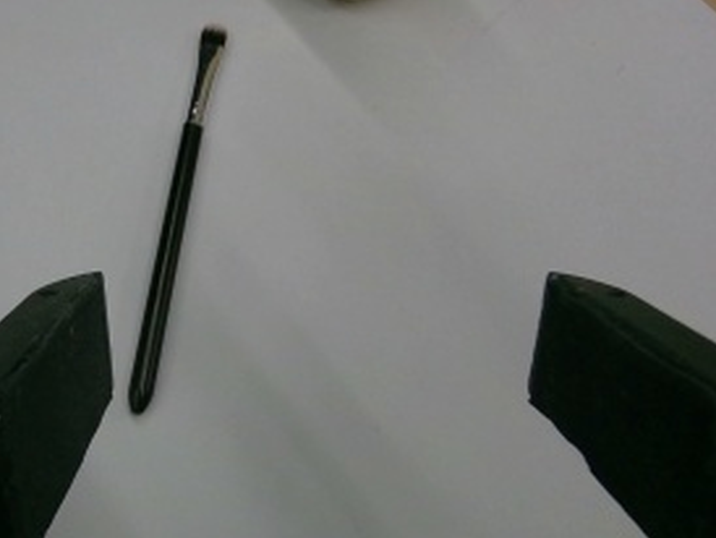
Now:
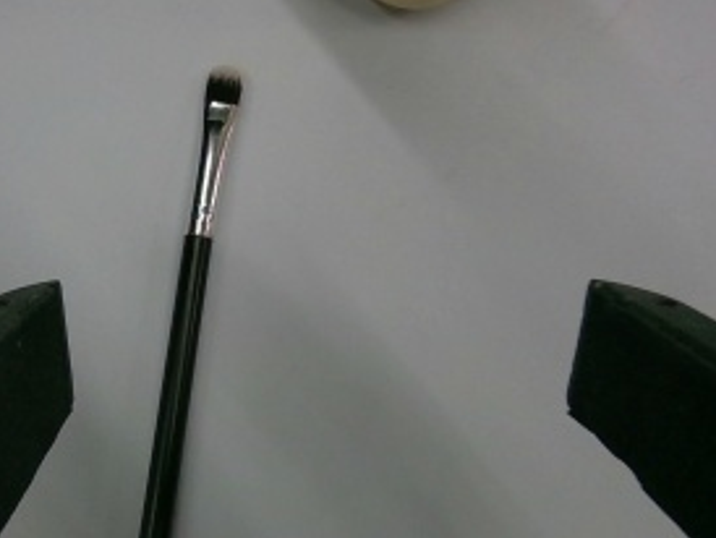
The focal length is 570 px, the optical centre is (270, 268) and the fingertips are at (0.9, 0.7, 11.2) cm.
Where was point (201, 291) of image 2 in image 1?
[194, 163]
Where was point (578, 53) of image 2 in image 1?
[469, 41]
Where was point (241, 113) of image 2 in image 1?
[226, 53]
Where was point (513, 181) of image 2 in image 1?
[425, 119]
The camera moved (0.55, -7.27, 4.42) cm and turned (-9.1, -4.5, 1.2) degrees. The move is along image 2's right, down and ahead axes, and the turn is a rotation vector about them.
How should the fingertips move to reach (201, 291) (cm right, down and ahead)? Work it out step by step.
In image 1: (194, 163)
Lens distortion: small
With the camera's turn undone = (194, 163) rotated by (9.1, 4.5, -1.2) degrees = (234, 68)
Parallax in y = 68 - 291 = -223 px
Pixels from centre = 68 - 268 = -200 px
Depth = (focal length × move down - pixels from centre × move ahead) / parallax = (570 × (-7.27) - (-200) × 4.42) / (-223) = (-4143.9 - (-884)) / (-223) = -3259.9 / (-223) = 14.6 cm
Right of the camera = (x - centre x) × depth / focal length = (201 - 270) × 14.6 / 570 = -1.8 cm
Down from the camera = (y - centre y) × depth / focal length = (291 - 268) × 14.6 / 570 = 0.6 cm
From the fingertips = (right, down, depth) - fingertips = (-1.8, 0.6, 14.6) - (0.9, 0.7, 11.2) = (-2.7, -0.1, 3.4) cm
Between the fingers? no
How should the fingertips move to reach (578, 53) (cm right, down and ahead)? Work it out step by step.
In image 1: (469, 41)
Lens distortion: small
With the camera's turn undone = (469, 41) rotated by (9.1, 4.5, -1.2) degrees = (534, -87)
Parallax in y = -87 - 53 = -140 px
Pixels from centre = -87 - 268 = -355 px
Depth = (focal length × move down - pixels from centre × move ahead) / parallax = (570 × (-7.27) - (-355) × 4.42) / (-140) = (-4143.9 - (-1569.1)) / (-140) = -2574.8 / (-140) = 18.4 cm
Right of the camera ≈ 10.1 cm
Down from the camera ≈ -7.0 cm
From the fingertips = (right, down, depth) - fingertips = (10.1, -7.0, 18.4) - (0.9, 0.7, 11.2) = (9.2, -7.7, 7.2) cm
Between the fingers? no
